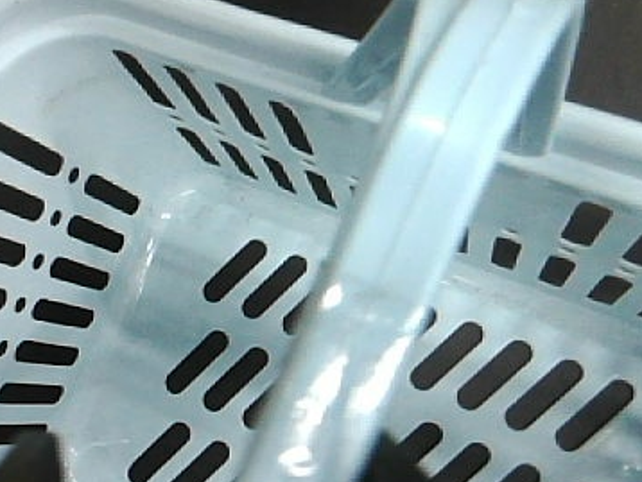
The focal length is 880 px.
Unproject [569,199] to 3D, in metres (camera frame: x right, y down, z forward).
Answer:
(0.059, -0.010, 0.227)

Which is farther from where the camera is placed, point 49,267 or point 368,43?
point 49,267

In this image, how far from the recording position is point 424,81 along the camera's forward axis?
11.1cm

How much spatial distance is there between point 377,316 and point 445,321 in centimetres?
24.9

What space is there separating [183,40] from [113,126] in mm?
75

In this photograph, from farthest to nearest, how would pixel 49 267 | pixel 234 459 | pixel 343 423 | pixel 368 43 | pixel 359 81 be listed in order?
pixel 234 459, pixel 49 267, pixel 359 81, pixel 368 43, pixel 343 423

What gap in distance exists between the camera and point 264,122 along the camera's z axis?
26.1cm

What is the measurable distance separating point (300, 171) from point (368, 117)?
0.292 ft

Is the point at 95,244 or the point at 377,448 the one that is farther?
the point at 95,244

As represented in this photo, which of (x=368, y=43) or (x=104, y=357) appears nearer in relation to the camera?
(x=368, y=43)

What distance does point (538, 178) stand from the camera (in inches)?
8.61

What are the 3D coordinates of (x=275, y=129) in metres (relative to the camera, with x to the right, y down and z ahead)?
(-0.013, -0.033, 0.264)

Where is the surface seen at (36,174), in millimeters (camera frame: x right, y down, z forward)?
(-92, -22, 281)

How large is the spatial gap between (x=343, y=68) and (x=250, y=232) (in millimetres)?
173

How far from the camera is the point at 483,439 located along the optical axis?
0.339 metres

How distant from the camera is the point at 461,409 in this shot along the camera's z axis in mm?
342

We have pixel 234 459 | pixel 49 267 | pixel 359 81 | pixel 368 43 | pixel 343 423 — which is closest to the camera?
pixel 343 423

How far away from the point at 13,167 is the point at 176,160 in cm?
8.5

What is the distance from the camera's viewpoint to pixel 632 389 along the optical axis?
0.334m

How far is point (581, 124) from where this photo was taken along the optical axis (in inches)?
7.98

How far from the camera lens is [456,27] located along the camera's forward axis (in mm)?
117

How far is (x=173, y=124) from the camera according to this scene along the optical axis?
0.305 metres

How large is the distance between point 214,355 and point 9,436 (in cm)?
8.7
